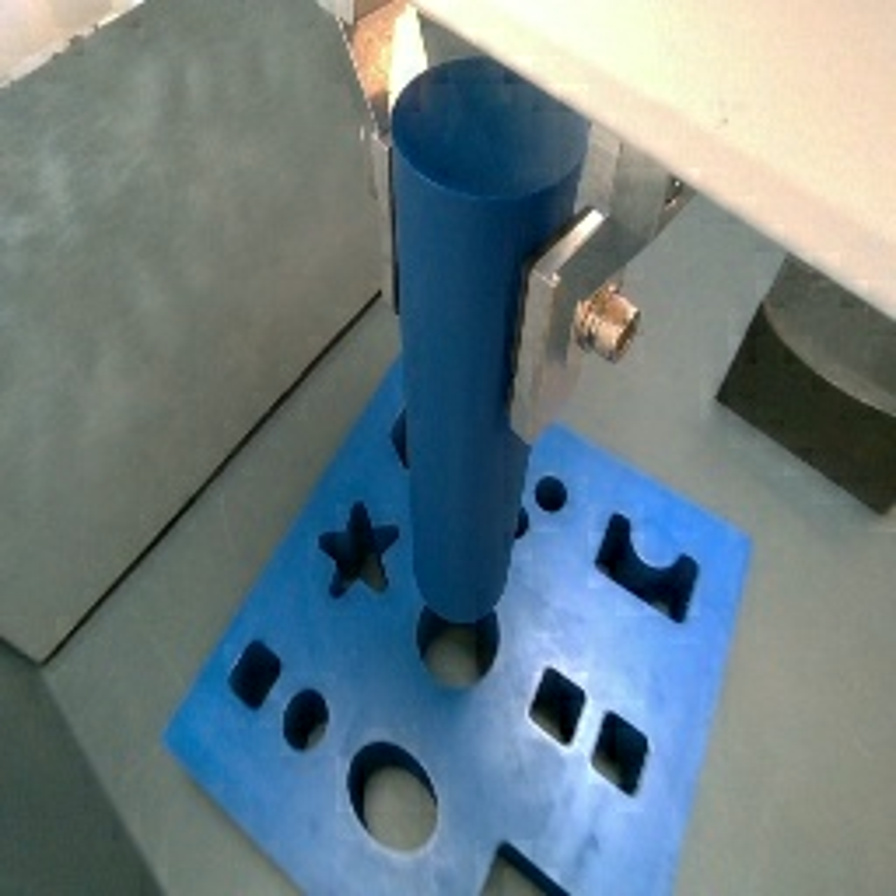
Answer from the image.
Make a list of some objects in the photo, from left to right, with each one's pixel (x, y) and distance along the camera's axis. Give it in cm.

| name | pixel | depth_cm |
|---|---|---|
| gray metal block | [187, 215] | 36.8 |
| blue board with holes | [572, 764] | 25.6 |
| dark metal block | [813, 369] | 34.2 |

